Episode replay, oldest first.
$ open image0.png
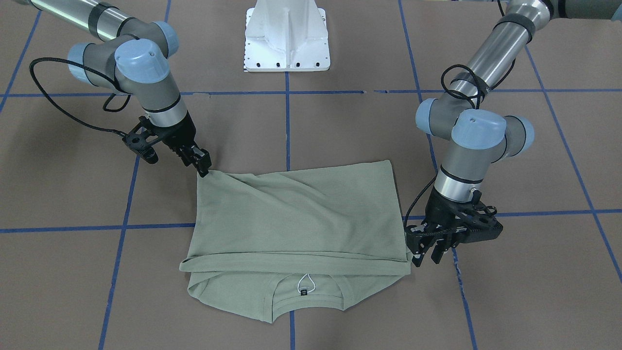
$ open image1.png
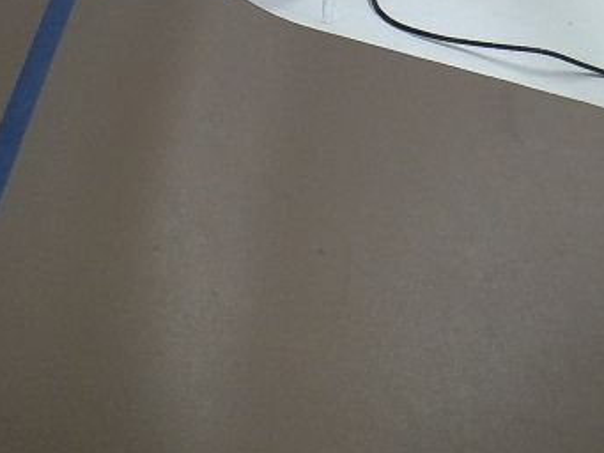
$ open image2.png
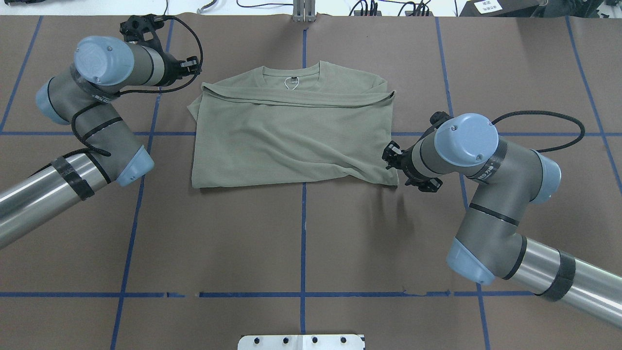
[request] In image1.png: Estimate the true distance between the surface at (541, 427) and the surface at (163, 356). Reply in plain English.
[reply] The surface at (541, 427) and the surface at (163, 356) sit about 134 mm from each other.
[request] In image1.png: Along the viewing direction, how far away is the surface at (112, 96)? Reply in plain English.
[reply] The camera depth at the surface at (112, 96) is 320 mm.
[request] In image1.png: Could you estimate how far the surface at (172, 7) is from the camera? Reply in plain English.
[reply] The camera depth at the surface at (172, 7) is 354 mm.
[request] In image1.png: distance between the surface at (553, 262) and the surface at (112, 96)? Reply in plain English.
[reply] The real-world distance between the surface at (553, 262) and the surface at (112, 96) is approximately 186 mm.
